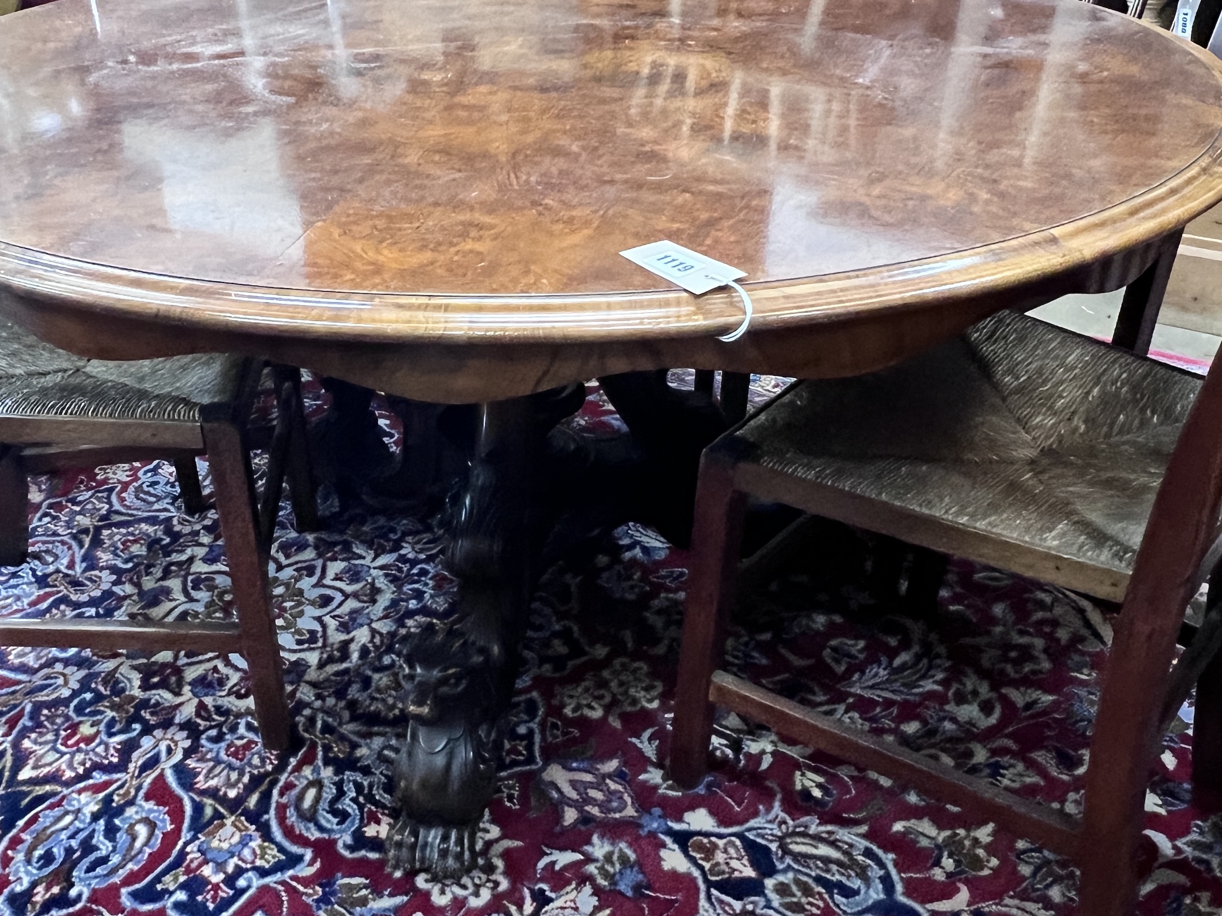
Operator: Estimate the actual length of the string tag on table located at <693, 273>. Use feet.
Robot: About 0.3 ft.
Operator: The chair leg located at <1121, 792> vs the woven rush seat located at <44, 376>, which is nearer the lens?
Robot: The chair leg.
